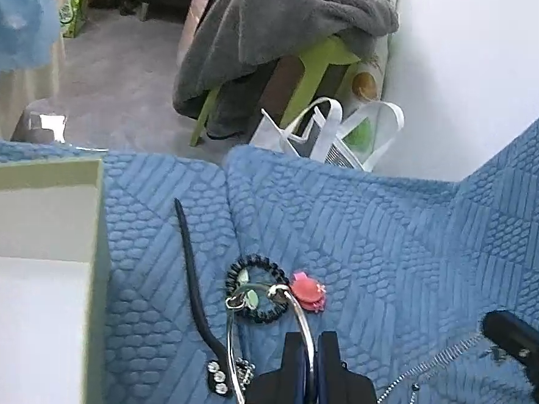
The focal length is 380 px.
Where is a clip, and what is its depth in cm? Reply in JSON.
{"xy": [308, 293], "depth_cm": 29.9}
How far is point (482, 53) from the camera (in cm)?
60.7
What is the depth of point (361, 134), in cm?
84.5
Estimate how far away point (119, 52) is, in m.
1.07
